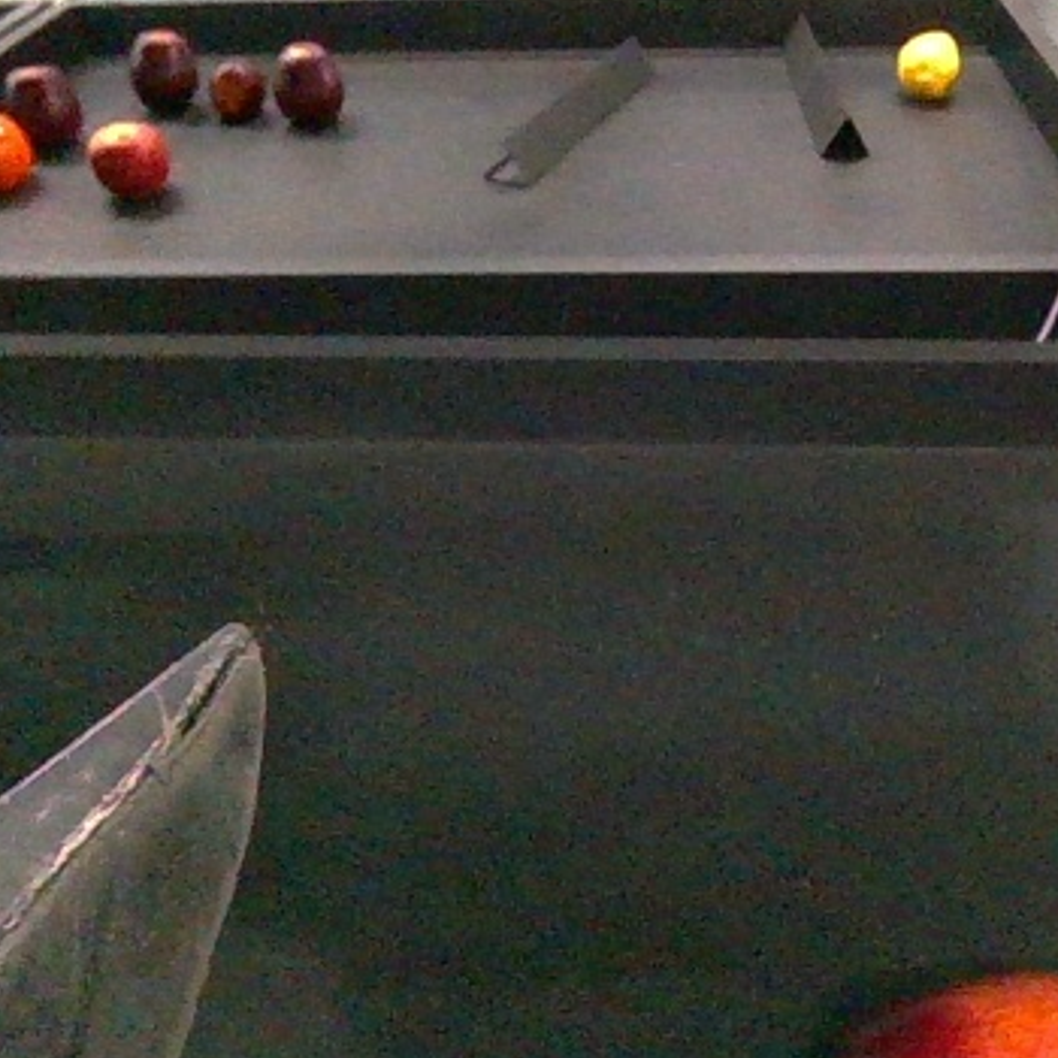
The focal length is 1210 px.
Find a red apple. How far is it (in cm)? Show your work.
Location: (128, 152)
Opposite edges: (92, 160), (170, 160)
Apparent size = 170 - 92 = 78 px
Physical size ≈ 6.6 cm
Depth = focal length × physical size / apparent size = 1210 × 6.6 / 78 = 102.4 cm
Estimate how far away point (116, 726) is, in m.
0.08
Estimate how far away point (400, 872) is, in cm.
52.0
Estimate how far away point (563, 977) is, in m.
0.48
